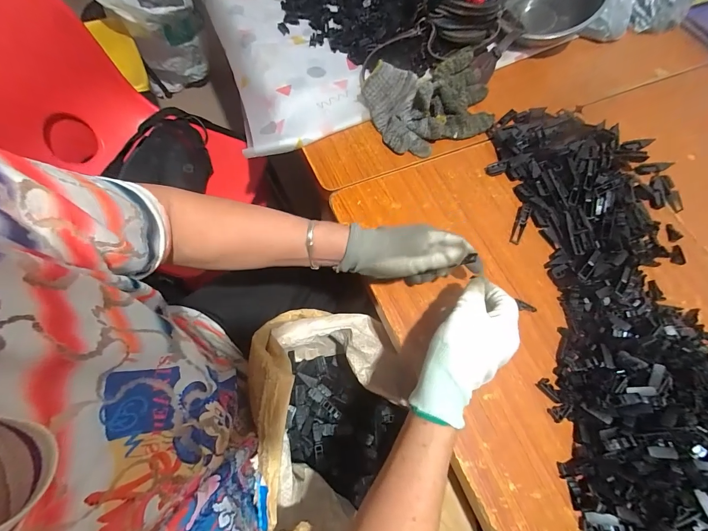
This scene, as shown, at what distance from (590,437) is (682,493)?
0.275 ft

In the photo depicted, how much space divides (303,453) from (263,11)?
0.795m

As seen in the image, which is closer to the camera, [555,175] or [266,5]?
[555,175]

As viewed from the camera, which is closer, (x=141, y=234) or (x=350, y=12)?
(x=141, y=234)

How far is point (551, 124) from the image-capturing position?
0.553 m

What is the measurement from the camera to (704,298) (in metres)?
0.460

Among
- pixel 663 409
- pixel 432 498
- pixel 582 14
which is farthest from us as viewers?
pixel 582 14

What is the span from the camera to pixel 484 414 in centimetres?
38.0

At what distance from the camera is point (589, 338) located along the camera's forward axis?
40.8 centimetres

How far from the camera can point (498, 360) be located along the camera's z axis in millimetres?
314

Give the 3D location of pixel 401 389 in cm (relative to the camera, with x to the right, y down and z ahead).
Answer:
(6.9, 18.1, 47.1)

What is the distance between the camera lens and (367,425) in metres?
0.540

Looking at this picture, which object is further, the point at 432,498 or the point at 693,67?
the point at 693,67

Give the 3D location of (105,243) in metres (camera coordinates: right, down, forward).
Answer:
(-0.184, -0.017, 0.239)

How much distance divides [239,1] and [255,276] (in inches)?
20.53

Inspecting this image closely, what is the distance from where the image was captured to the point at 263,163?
31.20 inches

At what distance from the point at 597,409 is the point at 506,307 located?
17.0 centimetres

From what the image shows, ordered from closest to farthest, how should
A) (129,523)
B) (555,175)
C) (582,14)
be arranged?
(129,523) < (555,175) < (582,14)

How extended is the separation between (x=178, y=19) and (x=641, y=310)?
49.89 inches

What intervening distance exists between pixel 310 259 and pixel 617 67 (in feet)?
2.525

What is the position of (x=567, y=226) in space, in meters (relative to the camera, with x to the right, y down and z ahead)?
(0.312, -0.057, 0.471)

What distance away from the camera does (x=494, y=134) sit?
544 millimetres

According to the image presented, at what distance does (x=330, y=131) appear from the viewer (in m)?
0.513
